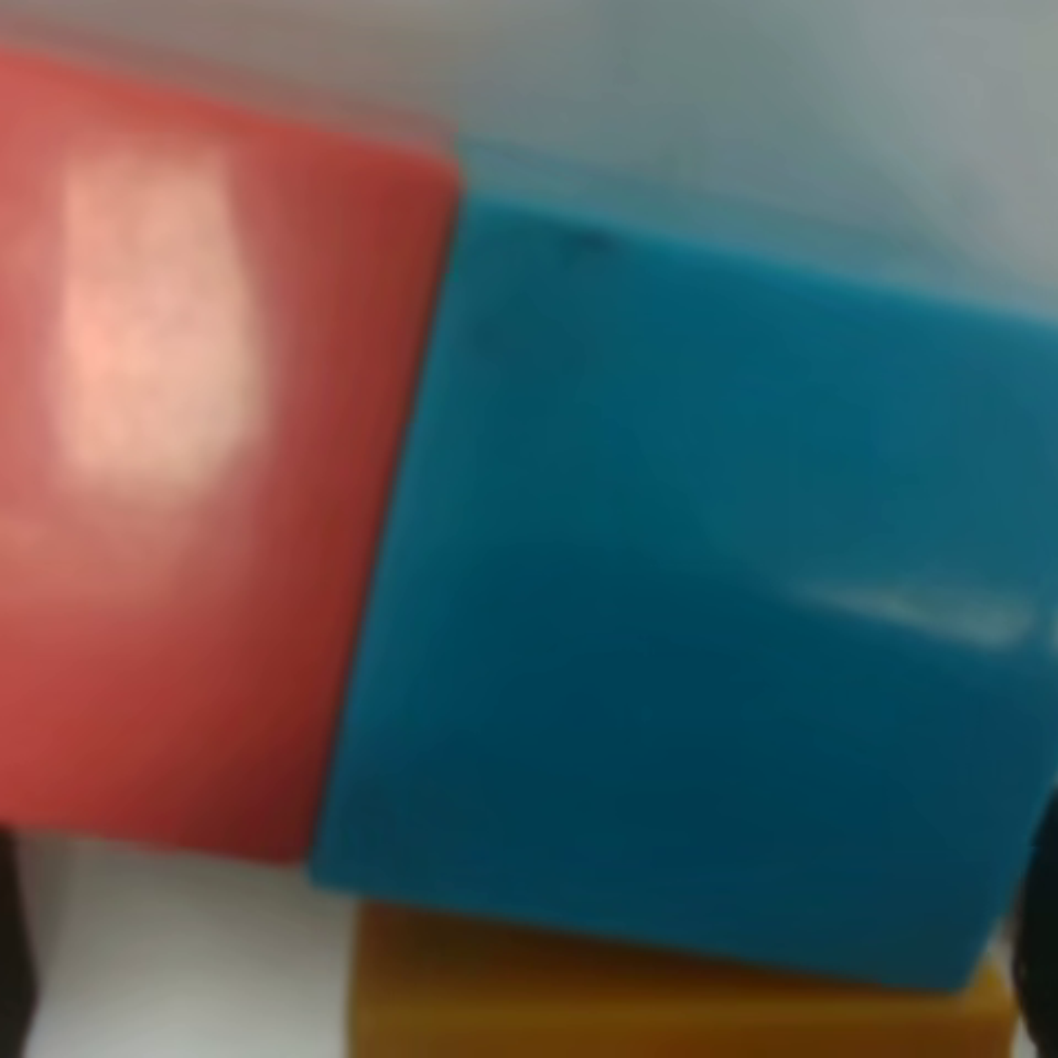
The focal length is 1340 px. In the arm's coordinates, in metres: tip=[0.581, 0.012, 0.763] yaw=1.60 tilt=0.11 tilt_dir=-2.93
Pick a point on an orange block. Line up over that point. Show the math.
Orange block: pixel (638, 997)
Where the gripper would land: (491, 865)
Offset right in the image ≈ 0.009 m
Offset up in the image ≈ 0.007 m (measured parallel to the ground, though from here the point appears below the landing spot)
Image right, in the arm's axes = (cos(yaw), sin(yaw)) = (cos(1.60), sin(1.60)) = (-0.029, 1.000)
Image up, in the arm's axes = (-sin(yaw), cos(yaw)) = (-1.000, -0.029)
Move = offset right × image right + offset up × image up = 0.009 × (-0.029, 1.000) + 0.007 × (-1.000, -0.029) = (-0.007, 0.009) m
New position = tip + move = (0.581, 0.012) + (-0.007, 0.009) = (0.574, 0.021) m
Length of the move = √((-0.007)² + 0.009²) = 0.011 m
Lined up to begin with (within 0.02 m)? 0.011 < 0.02, so yes
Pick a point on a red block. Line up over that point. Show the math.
Red block: pixel (89, 325)
Where the gripper would land: (491, 865)
Offset right in the image ≈ -0.024 m
Offset up in the image ≈ 0.053 m
Image right, in the arm's axes = (cos(yaw), sin(yaw)) = (cos(1.60), sin(1.60)) = (-0.029, 1.000)
Image up, in the arm's axes = (-sin(yaw), cos(yaw)) = (-1.000, -0.029)
Move = offset right × image right + offset up × image up = -0.024 × (-0.029, 1.000) + 0.053 × (-1.000, -0.029) = (-0.052, -0.026) m
New position = tip + move = (0.581, 0.012) + (-0.052, -0.026) = (0.529, -0.014) m
Length of the move = √((-0.052)² + (-0.026)²) = 0.058 m
Lined up to begin with (within 0.02 m)? 0.058 ≥ 0.02, so no
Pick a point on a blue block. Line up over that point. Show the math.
Blue block: pixel (763, 560)
Where the gripper would land: (491, 865)
Offset right in the image ≈ 0.014 m
Offset up in the image ≈ 0.040 m
Image right, in the arm's axes = (cos(yaw), sin(yaw)) = (cos(1.60), sin(1.60)) = (-0.029, 1.000)
Image up, in the arm's axes = (-sin(yaw), cos(yaw)) = (-1.000, -0.029)
Move = offset right × image right + offset up × image up = 0.014 × (-0.029, 1.000) + 0.040 × (-1.000, -0.029) = (-0.040, 0.013) m
New position = tip + move = (0.581, 0.012) + (-0.040, 0.013) = (0.541, 0.025) m
Length of the move = √((-0.040)² + 0.013²) = 0.042 m
Lined up to begin with (within 0.02 m)? 0.042 ≥ 0.02, so no
